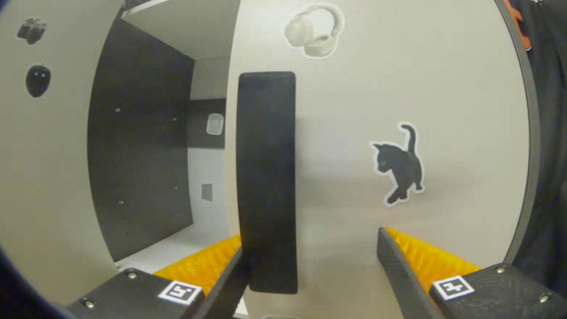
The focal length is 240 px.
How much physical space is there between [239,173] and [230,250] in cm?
5.4

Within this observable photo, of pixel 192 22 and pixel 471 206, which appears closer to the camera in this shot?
pixel 471 206

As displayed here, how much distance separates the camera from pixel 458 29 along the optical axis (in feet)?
0.380

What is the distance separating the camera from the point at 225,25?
317 millimetres

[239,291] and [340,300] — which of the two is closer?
[239,291]

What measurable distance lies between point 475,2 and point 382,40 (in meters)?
0.130

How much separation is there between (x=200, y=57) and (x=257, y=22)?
1.272 ft

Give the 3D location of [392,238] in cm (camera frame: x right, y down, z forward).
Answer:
(6.4, 5.7, 12.3)

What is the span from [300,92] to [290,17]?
6.8cm

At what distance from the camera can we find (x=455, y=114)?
125 mm

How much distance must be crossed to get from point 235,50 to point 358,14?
9.5cm

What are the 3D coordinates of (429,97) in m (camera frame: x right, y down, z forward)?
(0.098, -0.046, 0.127)

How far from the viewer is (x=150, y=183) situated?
0.366m

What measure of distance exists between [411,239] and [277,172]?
94 millimetres

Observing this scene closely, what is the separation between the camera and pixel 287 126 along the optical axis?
4.44 inches

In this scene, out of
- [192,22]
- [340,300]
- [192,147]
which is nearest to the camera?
[340,300]

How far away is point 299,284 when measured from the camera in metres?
0.151

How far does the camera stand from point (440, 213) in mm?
132

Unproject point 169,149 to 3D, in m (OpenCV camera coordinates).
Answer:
(-0.230, -0.017, 0.425)

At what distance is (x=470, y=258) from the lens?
130mm

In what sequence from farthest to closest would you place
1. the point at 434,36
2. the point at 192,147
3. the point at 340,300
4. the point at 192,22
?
the point at 192,147, the point at 192,22, the point at 340,300, the point at 434,36

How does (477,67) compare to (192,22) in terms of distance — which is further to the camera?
(192,22)

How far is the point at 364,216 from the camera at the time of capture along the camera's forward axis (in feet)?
0.462
